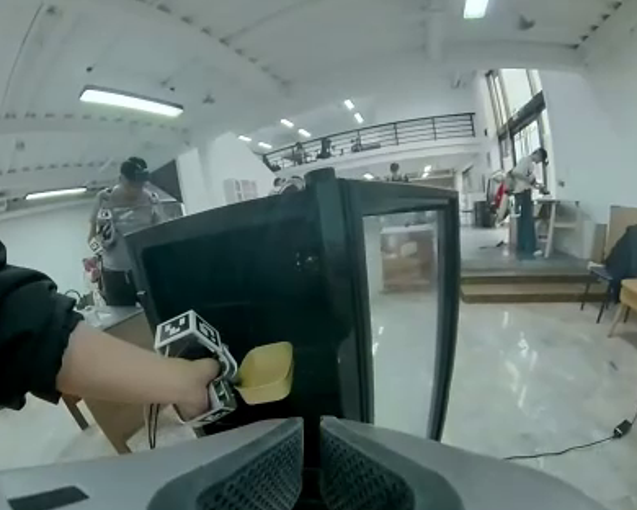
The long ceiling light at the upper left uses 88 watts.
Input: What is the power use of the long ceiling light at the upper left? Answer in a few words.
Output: 88 watts
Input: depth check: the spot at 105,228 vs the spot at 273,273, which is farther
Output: the spot at 105,228
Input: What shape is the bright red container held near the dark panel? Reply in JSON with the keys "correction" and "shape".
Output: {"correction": "the container is yellow, not red", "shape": "roughly rectangular with rounded corners"}
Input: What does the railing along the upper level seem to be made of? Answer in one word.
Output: Metal
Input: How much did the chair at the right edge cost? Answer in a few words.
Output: Can't tell from the photo.
